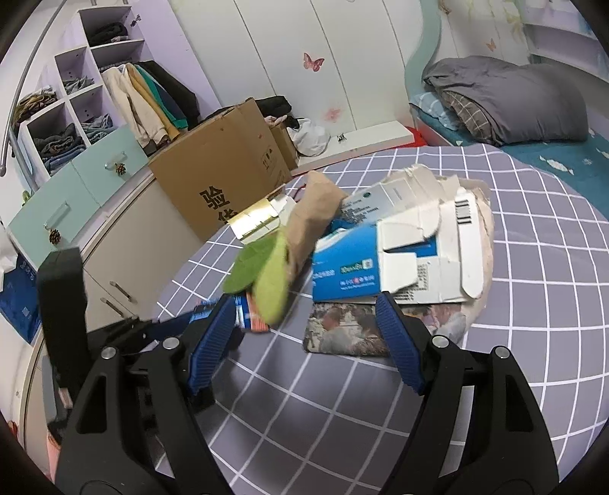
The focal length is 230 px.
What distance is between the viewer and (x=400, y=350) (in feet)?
0.248

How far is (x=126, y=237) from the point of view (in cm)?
67.2

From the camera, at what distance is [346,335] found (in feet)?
0.440

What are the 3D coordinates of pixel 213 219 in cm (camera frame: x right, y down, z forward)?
(-40.1, -6.6, 96.0)

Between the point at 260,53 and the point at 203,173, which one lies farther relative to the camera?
the point at 260,53

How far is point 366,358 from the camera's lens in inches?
5.16

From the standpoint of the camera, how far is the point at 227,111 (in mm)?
688

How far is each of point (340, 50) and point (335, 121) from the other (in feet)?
1.502

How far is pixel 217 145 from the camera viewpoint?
733 millimetres

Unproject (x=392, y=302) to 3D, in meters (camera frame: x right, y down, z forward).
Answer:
(0.040, 0.031, 0.100)

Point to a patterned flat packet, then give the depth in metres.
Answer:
(351, 335), 0.133 metres

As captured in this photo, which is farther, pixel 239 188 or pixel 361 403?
pixel 239 188

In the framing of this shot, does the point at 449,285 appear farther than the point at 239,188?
No

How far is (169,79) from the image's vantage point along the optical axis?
36.78 inches

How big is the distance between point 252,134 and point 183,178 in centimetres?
32.2

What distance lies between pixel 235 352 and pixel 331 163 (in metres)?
1.126

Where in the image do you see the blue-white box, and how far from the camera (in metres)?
[381, 263], 0.126 metres

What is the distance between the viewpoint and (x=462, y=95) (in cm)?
67.7

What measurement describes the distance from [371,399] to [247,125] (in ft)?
2.897
